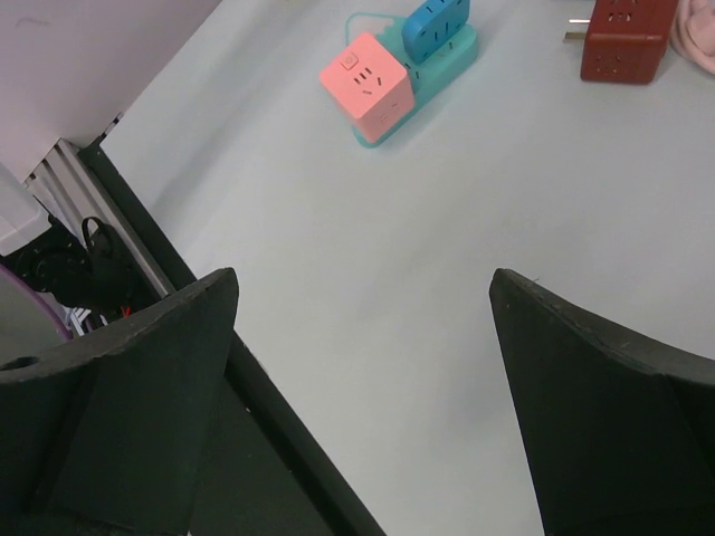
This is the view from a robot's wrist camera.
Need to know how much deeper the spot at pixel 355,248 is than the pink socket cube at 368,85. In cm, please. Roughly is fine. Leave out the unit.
10
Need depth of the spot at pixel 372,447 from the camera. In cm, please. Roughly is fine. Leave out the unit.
39
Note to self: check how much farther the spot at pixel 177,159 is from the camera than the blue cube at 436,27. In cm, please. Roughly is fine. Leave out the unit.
21
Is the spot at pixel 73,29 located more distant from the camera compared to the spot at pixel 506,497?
yes
